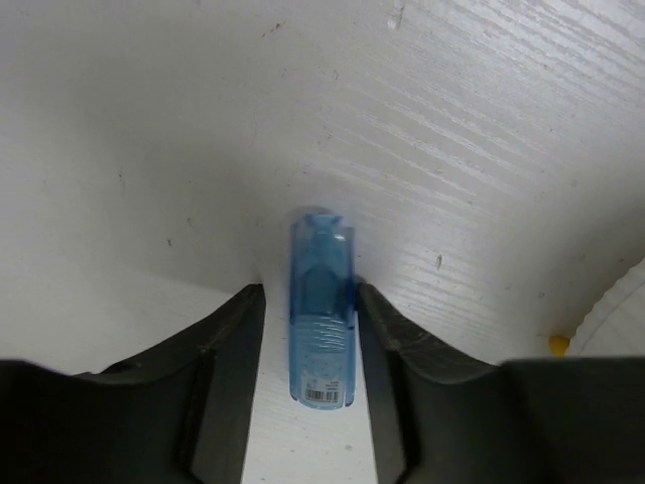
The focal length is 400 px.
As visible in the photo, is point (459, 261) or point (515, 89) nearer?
point (515, 89)

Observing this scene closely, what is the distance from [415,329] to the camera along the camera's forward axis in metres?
0.097

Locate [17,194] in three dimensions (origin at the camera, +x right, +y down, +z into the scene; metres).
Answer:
(-0.105, -0.018, 0.133)

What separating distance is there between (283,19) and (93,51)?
0.056 meters

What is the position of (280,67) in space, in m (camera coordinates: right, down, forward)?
(-0.013, -0.052, 0.113)

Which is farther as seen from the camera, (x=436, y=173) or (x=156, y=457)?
(x=436, y=173)

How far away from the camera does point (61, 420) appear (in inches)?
1.58

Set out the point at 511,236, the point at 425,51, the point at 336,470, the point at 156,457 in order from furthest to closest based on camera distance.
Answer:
the point at 336,470 > the point at 511,236 > the point at 425,51 > the point at 156,457

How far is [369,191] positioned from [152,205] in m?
0.073

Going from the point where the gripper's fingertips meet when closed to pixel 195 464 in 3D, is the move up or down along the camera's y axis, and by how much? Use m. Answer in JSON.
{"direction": "down", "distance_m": 0.024}

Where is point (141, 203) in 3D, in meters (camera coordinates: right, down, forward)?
(-0.062, -0.015, 0.133)

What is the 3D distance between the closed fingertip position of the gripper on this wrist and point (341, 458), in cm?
9.9

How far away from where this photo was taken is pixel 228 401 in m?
0.090

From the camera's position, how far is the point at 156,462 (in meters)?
0.061

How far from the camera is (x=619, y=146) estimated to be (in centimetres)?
12.2

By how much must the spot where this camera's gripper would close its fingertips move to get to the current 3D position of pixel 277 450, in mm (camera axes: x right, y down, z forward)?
(-17, 83, 42)

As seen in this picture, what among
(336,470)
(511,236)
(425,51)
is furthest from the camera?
(336,470)

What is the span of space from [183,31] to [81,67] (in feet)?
0.109

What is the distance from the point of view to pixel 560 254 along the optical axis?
140 millimetres

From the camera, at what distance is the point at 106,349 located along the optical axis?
6.46 inches

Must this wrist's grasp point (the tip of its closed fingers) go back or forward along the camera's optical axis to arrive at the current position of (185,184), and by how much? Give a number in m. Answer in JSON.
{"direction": "back", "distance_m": 0.019}

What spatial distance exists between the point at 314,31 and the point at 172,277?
97mm

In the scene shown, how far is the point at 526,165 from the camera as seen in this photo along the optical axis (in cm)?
12.5

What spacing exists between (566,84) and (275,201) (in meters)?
0.095

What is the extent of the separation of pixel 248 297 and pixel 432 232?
6.6cm

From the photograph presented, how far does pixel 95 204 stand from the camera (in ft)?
0.440

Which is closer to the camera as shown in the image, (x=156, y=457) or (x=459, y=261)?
(x=156, y=457)
